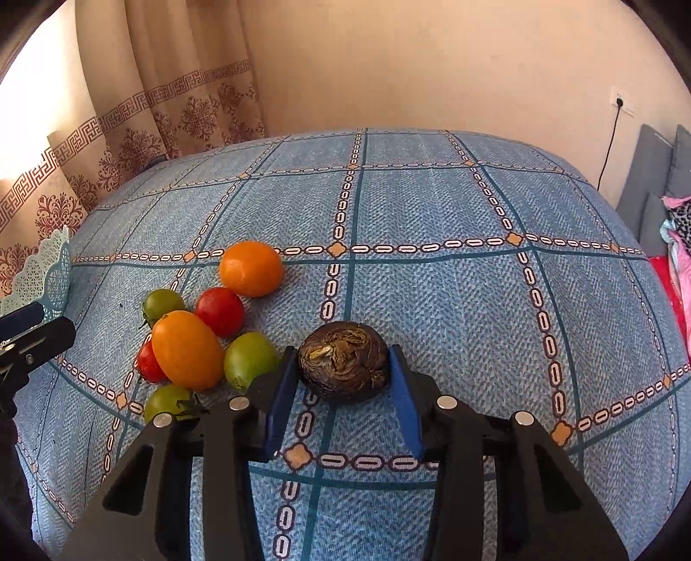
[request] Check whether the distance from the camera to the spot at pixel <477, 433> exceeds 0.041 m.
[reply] yep
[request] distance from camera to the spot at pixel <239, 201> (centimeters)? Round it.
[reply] 24 cm
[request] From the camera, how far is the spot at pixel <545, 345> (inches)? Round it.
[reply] 4 in
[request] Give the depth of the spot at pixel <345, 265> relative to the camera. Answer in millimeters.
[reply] 171 mm
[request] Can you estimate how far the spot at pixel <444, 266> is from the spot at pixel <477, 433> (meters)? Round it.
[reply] 0.12 m
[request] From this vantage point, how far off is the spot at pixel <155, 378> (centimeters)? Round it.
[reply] 12 cm
